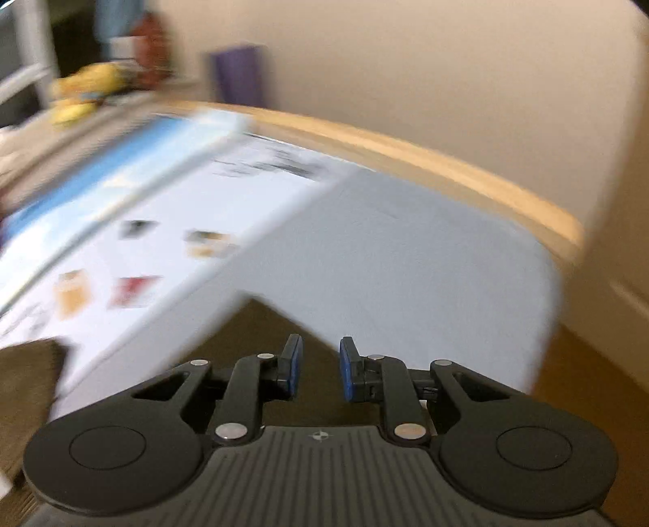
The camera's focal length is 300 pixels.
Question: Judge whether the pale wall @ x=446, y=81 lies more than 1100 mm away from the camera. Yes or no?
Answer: no

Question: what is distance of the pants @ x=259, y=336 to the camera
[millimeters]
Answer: about 291 mm

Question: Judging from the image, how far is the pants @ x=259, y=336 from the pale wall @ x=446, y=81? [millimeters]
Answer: about 789 mm

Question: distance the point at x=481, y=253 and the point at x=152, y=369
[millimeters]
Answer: about 399 mm

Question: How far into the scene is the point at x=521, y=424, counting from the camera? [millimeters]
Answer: about 51 mm

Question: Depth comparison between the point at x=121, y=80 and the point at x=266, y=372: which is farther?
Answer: the point at x=121, y=80

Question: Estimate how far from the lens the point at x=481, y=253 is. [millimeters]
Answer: about 336 mm

